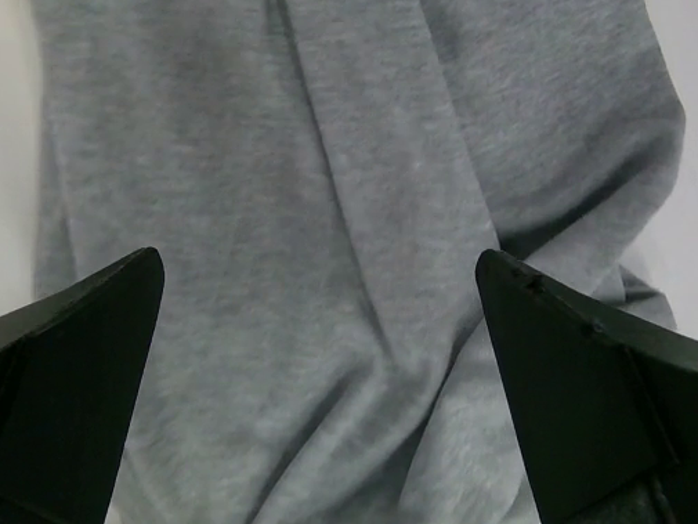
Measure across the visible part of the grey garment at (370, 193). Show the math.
Physical span ~ 22.7 cm
Edge pixels: (43, 193), (666, 193)
Span in the image = 666 - 43 = 623 px
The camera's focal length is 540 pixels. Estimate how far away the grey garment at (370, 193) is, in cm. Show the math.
Depth = focal length * physical span / span in the image = 540 * 22.7 / 623 = 19.7 cm
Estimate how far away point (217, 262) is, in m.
0.204
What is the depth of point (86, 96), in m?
0.175
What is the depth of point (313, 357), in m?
0.213
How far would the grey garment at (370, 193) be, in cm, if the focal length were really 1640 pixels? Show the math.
Depth = focal length * physical span / span in the image = 1640 * 22.7 / 623 = 59.8 cm
